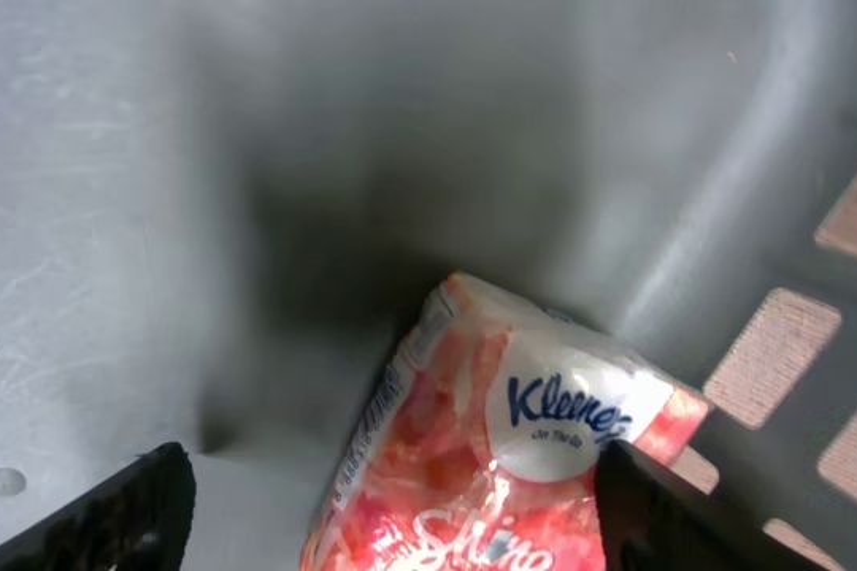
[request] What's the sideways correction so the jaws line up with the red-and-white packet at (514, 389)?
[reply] Right: 20 mm.
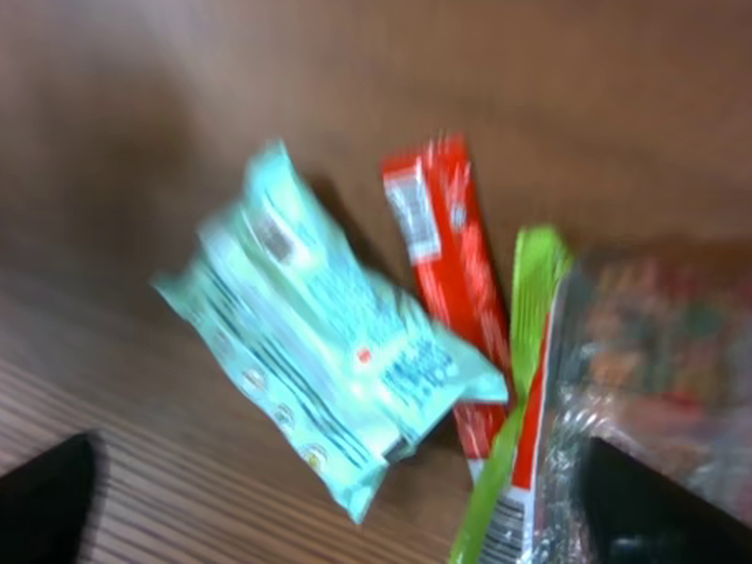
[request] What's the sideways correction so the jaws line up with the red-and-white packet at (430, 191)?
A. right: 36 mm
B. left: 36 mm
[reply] A. right: 36 mm
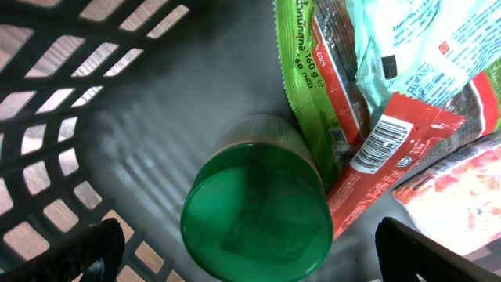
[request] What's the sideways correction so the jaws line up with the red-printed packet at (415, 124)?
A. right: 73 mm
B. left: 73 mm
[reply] A. right: 73 mm
